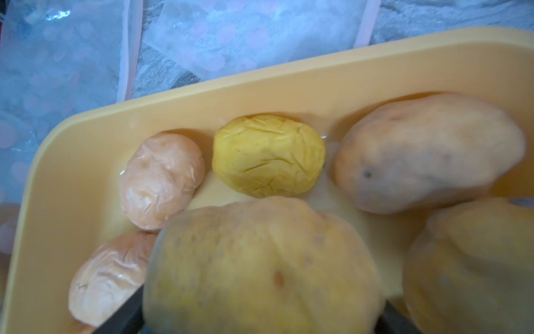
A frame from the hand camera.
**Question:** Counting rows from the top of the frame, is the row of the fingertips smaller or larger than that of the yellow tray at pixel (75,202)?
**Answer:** larger

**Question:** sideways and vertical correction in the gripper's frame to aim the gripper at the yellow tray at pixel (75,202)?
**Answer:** left by 6.8 inches, down by 0.8 inches

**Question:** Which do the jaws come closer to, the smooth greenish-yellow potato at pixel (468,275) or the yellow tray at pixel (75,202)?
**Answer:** smooth greenish-yellow potato

